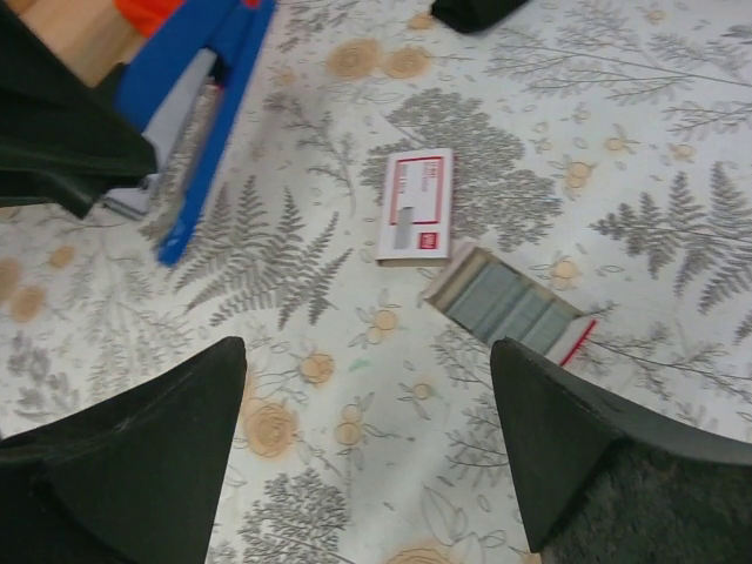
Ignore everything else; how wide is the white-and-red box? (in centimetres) The real width of the white-and-red box is roughly 3.7 centimeters.
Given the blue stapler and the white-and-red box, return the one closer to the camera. In the comparison between the blue stapler and the white-and-red box, the closer to the camera is the blue stapler.
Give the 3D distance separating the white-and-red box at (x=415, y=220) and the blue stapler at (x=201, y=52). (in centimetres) Going straight from the white-and-red box at (x=415, y=220) to the blue stapler at (x=201, y=52) covers 13.3 centimeters.
